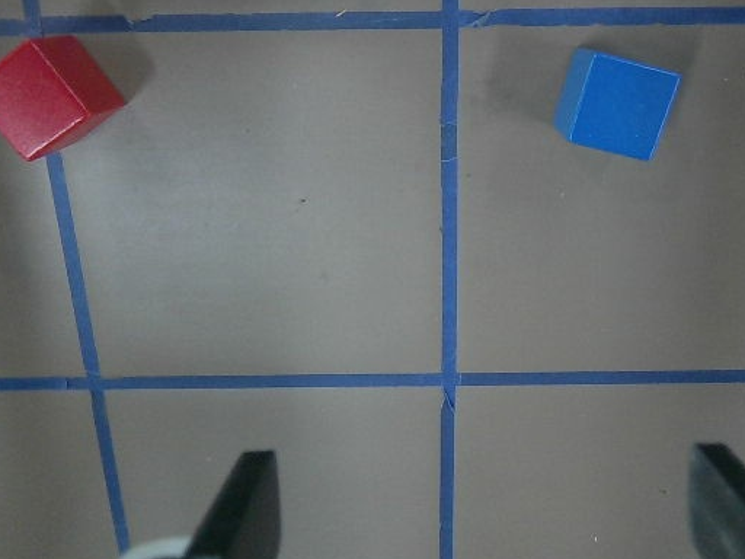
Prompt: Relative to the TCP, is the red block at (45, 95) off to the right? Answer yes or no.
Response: No

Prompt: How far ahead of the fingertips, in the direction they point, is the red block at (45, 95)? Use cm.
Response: 21.2cm

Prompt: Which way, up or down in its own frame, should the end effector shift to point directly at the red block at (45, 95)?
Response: Up

